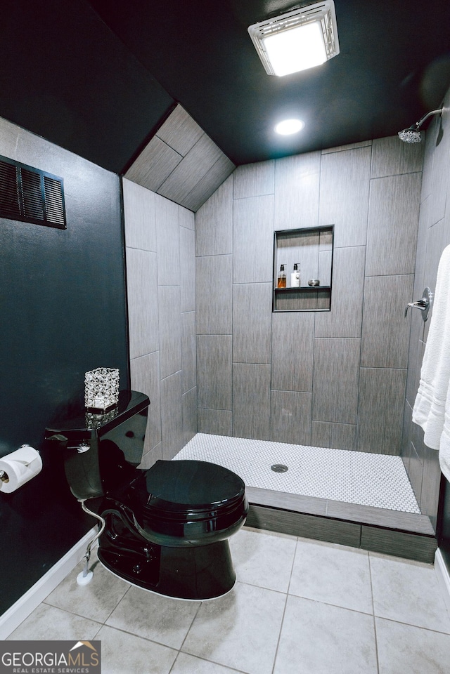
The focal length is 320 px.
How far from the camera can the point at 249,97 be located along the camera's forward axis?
173cm

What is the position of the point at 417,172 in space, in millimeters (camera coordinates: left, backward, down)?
(-1318, -2178, -1130)

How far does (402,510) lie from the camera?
183 centimetres

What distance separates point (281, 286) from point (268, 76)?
54.3 inches

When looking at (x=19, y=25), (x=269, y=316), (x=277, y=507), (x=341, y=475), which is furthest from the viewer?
(x=269, y=316)

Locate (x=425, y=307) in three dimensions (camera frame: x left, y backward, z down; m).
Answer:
(-1.17, -1.86, -0.17)

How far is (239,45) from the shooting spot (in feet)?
4.51

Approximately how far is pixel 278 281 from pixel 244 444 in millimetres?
1429

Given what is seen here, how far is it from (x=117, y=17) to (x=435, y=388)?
6.25 ft

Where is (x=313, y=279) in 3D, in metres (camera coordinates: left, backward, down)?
(-0.71, -2.57, -0.47)

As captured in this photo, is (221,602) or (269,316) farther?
(269,316)

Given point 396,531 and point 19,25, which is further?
point 396,531

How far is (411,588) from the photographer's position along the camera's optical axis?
1517 mm

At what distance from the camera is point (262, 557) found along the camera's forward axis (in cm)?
172

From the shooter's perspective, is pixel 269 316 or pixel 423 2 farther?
pixel 269 316

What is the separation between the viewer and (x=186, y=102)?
1754mm

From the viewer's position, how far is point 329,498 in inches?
77.3

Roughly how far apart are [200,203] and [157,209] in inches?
22.5

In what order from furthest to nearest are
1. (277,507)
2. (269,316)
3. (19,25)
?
1. (269,316)
2. (277,507)
3. (19,25)

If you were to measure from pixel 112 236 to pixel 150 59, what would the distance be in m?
0.84

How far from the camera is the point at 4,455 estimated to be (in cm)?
128

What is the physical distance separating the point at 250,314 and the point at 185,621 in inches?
78.5

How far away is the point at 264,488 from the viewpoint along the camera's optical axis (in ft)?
6.85
